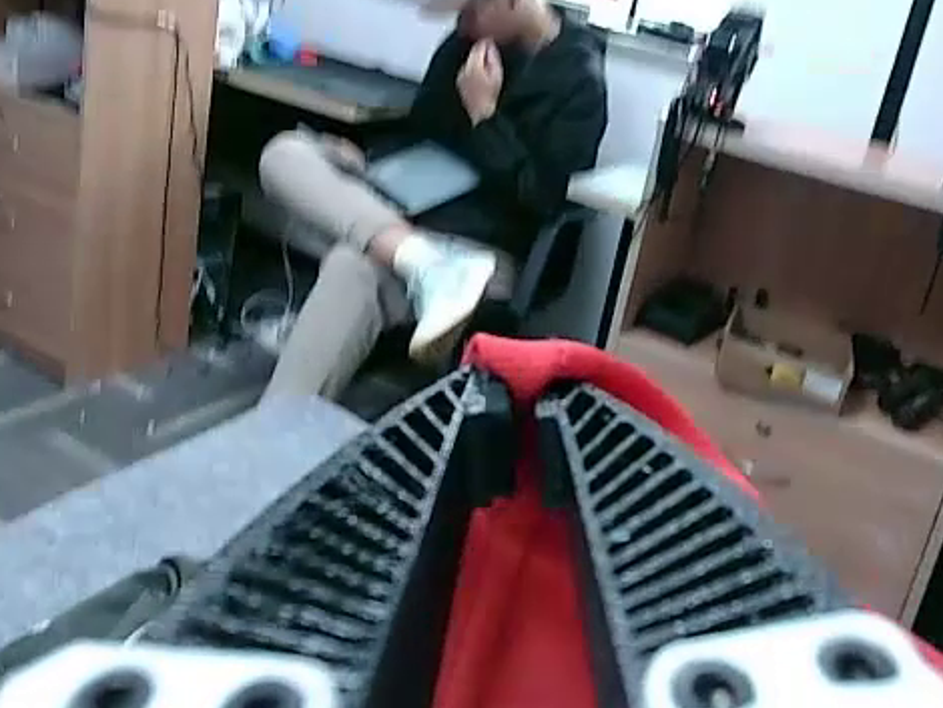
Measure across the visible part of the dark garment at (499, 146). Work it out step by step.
True span ≈ 36.8 cm
Edge pixels: (469, 237), (530, 55)
Span in the image = √((530 − 469)² + (237 − 55)²) = 192 px
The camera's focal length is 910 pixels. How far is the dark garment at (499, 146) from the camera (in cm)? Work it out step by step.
Distance = focal length × true span / span in the image = 910 × 36.8 / 192 = 174.4 cm
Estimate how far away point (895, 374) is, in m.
1.29
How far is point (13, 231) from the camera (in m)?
1.98
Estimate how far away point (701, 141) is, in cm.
122.3
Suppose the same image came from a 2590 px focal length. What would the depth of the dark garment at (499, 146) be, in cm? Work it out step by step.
Distance = focal length × true span / span in the image = 2590 × 36.8 / 192 = 496.4 cm
